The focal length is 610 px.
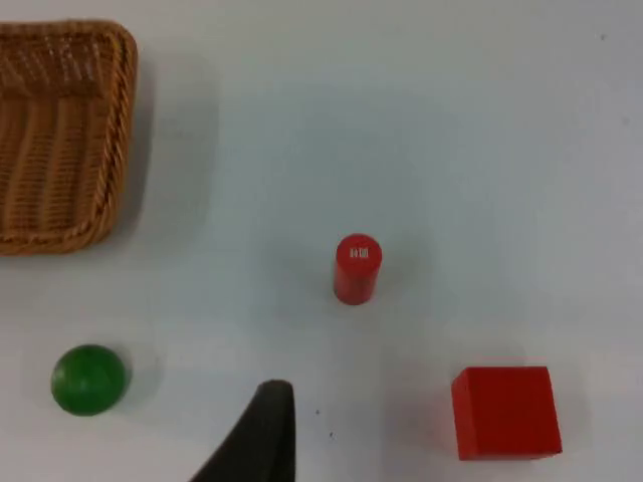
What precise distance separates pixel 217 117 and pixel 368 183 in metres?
0.137

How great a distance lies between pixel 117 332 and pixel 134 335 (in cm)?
1.2

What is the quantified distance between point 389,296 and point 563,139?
19.9 cm

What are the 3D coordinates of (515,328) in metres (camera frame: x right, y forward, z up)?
(0.134, 0.422, -0.048)

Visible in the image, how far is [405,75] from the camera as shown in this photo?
52.2 cm

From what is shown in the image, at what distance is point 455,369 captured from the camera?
0.410 metres

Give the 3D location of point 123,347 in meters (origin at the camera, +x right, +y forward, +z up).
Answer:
(-0.134, 0.417, -0.061)

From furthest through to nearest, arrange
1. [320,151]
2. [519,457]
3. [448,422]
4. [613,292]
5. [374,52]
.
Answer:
[374,52], [320,151], [613,292], [448,422], [519,457]

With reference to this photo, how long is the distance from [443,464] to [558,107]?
304 mm

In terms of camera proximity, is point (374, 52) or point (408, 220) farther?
point (374, 52)

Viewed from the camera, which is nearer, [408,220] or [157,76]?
[408,220]

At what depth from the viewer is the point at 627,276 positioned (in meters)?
0.439

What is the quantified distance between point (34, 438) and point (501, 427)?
0.287 metres

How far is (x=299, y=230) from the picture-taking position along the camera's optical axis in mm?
456

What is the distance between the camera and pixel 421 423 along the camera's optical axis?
1.293ft

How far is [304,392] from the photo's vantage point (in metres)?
0.403

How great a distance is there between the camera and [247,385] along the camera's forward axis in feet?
1.330

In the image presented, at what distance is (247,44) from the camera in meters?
0.540

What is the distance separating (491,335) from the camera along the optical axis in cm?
42.0

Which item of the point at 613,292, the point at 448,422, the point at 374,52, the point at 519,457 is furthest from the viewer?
the point at 374,52

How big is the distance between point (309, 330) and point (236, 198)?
0.122 meters

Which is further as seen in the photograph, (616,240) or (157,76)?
(157,76)

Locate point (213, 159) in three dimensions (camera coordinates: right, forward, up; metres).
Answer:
(-0.085, 0.485, 0.079)
